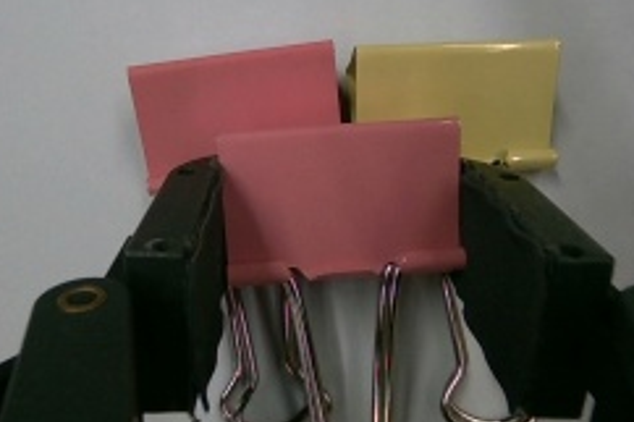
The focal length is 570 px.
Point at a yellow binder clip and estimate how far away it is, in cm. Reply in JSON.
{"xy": [454, 82], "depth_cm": 11.2}
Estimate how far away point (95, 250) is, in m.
0.118
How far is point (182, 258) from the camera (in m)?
0.067
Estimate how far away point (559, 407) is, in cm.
7.0
